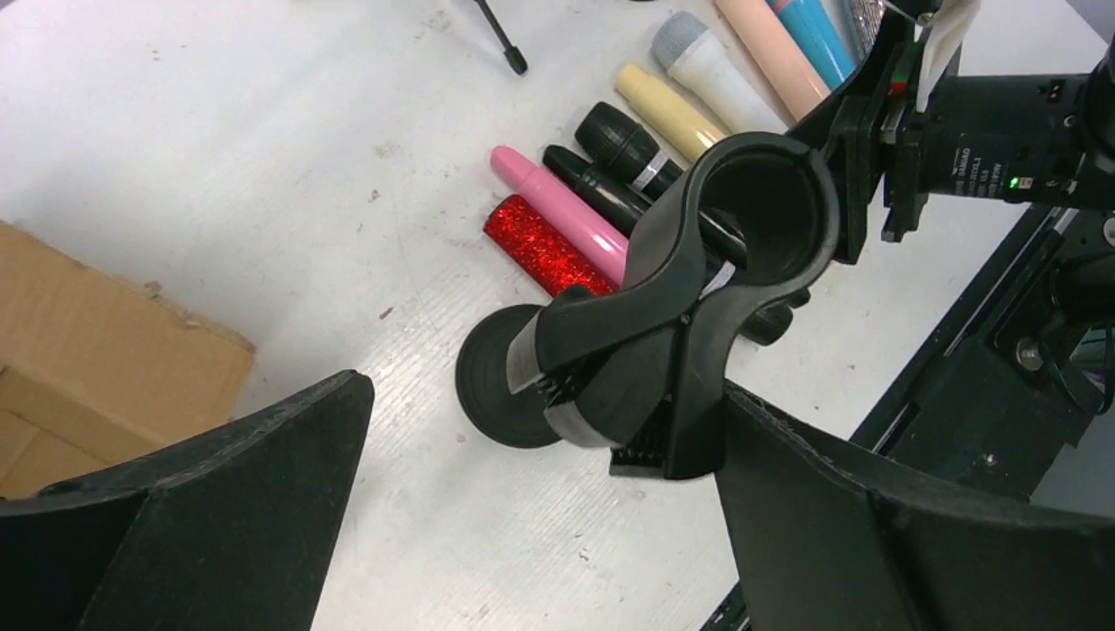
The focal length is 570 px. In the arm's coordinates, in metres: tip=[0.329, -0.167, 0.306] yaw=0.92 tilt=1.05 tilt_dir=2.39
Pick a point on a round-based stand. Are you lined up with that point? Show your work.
Round-based stand: at (505, 414)
Where the gripper would land, going straight down: (534, 387)
Gap right in the picture: about 0.017 m, after correcting for the viewing angle (in raw pixels, the point is left of the landing spot)
Gap up in the picture: about -0.009 m
Picture right, in the arm's axes = (cos(yaw), sin(yaw)) = (cos(0.92), sin(0.92)) = (0.606, 0.796)
Picture up, in the arm's axes = (-sin(yaw), cos(yaw)) = (-0.796, 0.606)
Move = gap right * picture right + gap up * picture up = 0.017 * (0.606, 0.796) + (-0.009) * (-0.796, 0.606) = (0.017, 0.008) m
Target = tip + move = (0.329, -0.167) + (0.017, 0.008) = (0.346, -0.159) m
Length of the move = sqrt(0.017^2 + 0.008^2) = 0.019 m
Lined up (within 0.02 m)? 0.019 < 0.02, so yes
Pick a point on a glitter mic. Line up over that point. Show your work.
Glitter mic: at (535, 246)
Where the gripper would land, going straight down: (534, 387)
Gap right in the picture: about 0.034 m
Gap up in the picture: about 0.115 m
Picture right, in the arm's axes = (cos(yaw), sin(yaw)) = (cos(0.92), sin(0.92)) = (0.606, 0.796)
Picture up, in the arm's axes = (-sin(yaw), cos(yaw)) = (-0.796, 0.606)
Move = gap right * picture right + gap up * picture up = 0.034 * (0.606, 0.796) + 0.115 * (-0.796, 0.606) = (-0.071, 0.097) m
Target = tip + move = (0.329, -0.167) + (-0.071, 0.097) = (0.258, -0.070) m
Length of the move = sqrt((-0.071)^2 + 0.097^2) = 0.120 m
Lined up already (within 0.02 m)? 0.120 >= 0.02, so no
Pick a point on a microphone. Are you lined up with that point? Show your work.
Microphone: at (687, 49)
Where the gripper would land, going straight down: (534, 387)
Gap right in the picture: about 0.154 m
Gap up in the picture: about 0.283 m
Picture right, in the arm's axes = (cos(yaw), sin(yaw)) = (cos(0.92), sin(0.92)) = (0.606, 0.796)
Picture up, in the arm's axes = (-sin(yaw), cos(yaw)) = (-0.796, 0.606)
Move = gap right * picture right + gap up * picture up = 0.154 * (0.606, 0.796) + 0.283 * (-0.796, 0.606) = (-0.132, 0.294) m
Target = tip + move = (0.329, -0.167) + (-0.132, 0.294) = (0.197, 0.127) m
Length of the move = sqrt((-0.132)^2 + 0.294^2) = 0.322 m
Lined up (within 0.02 m)? 0.322 >= 0.02, so no
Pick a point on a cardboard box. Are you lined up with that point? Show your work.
Cardboard box: at (121, 368)
Where the gripper would land, going straight down: (534, 387)
Gap right in the picture: about -0.177 m
Gap up in the picture: about 0.012 m
Picture right, in the arm's axes = (cos(yaw), sin(yaw)) = (cos(0.92), sin(0.92)) = (0.606, 0.796)
Picture up, in the arm's axes = (-sin(yaw), cos(yaw)) = (-0.796, 0.606)
Move = gap right * picture right + gap up * picture up = -0.177 * (0.606, 0.796) + 0.012 * (-0.796, 0.606) = (-0.117, -0.134) m
Target = tip + move = (0.329, -0.167) + (-0.117, -0.134) = (0.212, -0.301) m
Length of the move = sqrt((-0.117)^2 + (-0.134)^2) = 0.178 m
Lined up (within 0.02 m)? 0.178 >= 0.02, so no
